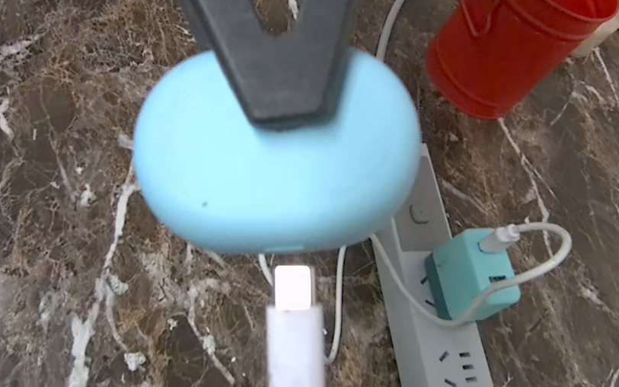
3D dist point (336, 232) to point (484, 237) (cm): 19.9
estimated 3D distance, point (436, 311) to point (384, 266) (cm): 4.2
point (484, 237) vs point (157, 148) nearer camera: point (157, 148)
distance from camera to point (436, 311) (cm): 30.8
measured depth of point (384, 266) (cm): 33.0
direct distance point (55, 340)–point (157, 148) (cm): 20.8
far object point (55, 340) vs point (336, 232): point (55, 340)
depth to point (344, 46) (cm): 9.4
